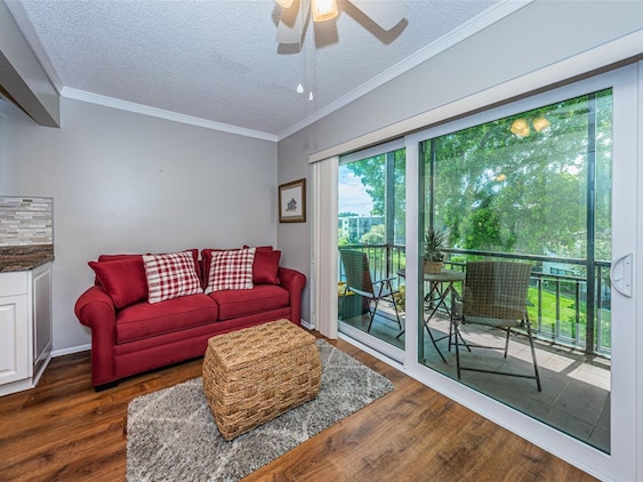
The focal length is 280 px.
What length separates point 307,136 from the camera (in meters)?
3.19

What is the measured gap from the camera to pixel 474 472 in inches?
51.3

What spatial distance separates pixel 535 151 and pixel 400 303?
1.58 m

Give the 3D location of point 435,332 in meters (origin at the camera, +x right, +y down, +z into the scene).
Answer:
(0.90, 0.72, 2.10)

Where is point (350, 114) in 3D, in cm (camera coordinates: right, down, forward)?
(28, -118, 256)

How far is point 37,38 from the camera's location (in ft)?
6.21

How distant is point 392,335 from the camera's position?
258cm

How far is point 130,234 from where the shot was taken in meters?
2.94

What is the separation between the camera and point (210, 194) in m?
3.36

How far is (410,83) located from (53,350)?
378 centimetres

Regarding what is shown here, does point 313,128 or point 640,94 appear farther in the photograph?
point 313,128

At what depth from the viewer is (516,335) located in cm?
166

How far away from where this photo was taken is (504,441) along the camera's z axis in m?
1.48

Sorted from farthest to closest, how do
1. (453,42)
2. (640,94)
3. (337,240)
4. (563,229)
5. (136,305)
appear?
(337,240) > (136,305) > (453,42) > (563,229) > (640,94)

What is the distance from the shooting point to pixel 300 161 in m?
3.33

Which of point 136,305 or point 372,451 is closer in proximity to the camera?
point 372,451

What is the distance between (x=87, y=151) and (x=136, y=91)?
733 millimetres

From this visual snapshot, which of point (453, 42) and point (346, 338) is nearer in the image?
point (453, 42)

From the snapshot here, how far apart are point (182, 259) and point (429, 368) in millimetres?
2410

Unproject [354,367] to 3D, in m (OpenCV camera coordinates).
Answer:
(0.29, 1.05, 2.28)

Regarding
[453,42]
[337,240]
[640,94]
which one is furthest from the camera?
[337,240]

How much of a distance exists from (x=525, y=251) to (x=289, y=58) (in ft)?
6.71

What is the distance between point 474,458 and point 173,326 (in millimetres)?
2248
